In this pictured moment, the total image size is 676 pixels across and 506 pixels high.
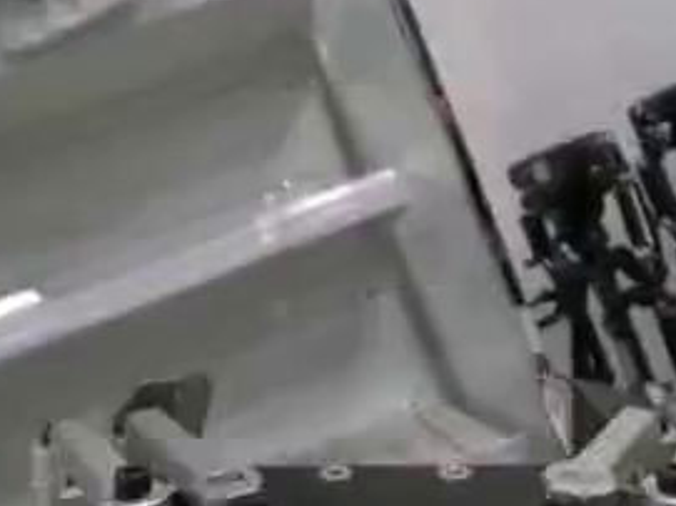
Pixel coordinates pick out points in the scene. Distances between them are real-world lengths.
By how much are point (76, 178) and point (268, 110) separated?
13.64 inches

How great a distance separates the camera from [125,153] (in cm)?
139.2

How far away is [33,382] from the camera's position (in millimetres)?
1314

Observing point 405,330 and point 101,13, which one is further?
point 405,330

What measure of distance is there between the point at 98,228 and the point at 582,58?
1.052m

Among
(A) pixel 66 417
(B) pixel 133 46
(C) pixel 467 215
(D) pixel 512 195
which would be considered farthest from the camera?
(D) pixel 512 195

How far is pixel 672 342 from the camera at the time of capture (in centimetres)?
111.0

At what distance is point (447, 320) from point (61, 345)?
0.617m

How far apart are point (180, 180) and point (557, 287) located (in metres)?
0.650

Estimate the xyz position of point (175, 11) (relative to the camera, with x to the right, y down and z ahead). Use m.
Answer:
(-0.213, -0.318, 1.058)

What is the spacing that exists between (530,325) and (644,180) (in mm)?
445

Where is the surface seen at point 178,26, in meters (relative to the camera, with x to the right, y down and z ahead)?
(-0.221, -0.314, 1.118)

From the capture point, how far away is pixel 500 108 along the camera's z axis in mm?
1680

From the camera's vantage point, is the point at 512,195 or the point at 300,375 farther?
the point at 512,195

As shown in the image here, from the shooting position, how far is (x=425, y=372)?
1366 mm

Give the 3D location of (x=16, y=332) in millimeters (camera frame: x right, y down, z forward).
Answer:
(-389, 95, 999)

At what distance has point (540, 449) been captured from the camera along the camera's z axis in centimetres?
99.3

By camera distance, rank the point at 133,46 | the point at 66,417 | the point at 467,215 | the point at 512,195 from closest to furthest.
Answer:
the point at 467,215, the point at 133,46, the point at 66,417, the point at 512,195

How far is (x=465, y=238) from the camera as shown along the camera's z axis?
997 millimetres

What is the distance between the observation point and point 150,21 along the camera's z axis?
41.68 inches

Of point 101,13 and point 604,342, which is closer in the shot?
point 101,13

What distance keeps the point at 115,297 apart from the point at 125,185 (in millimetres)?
419

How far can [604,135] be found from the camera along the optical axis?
3.669 feet
